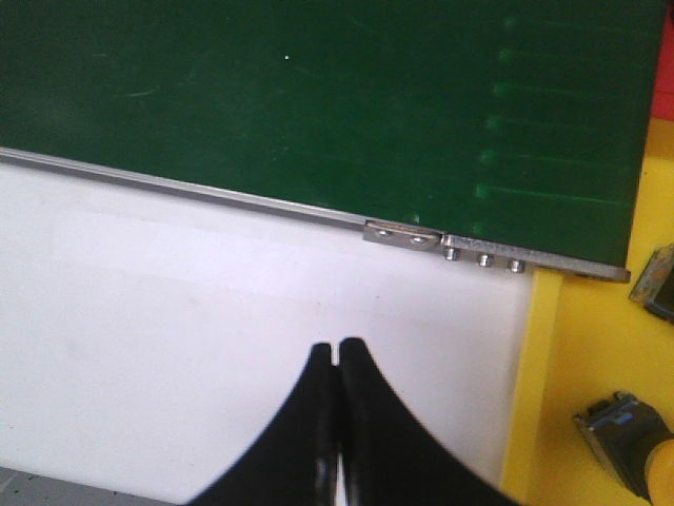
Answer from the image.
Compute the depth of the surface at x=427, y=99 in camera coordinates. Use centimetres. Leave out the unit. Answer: 22.4
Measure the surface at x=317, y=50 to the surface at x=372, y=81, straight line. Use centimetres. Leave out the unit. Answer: 2.8
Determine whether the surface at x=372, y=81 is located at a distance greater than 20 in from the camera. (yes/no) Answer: no
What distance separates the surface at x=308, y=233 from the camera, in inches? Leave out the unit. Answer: 11.5
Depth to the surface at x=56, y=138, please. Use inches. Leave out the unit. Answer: 9.0
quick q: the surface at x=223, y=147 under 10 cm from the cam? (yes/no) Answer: no
